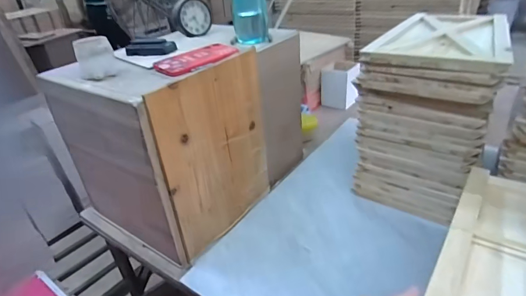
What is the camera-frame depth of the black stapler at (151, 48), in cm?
72.1
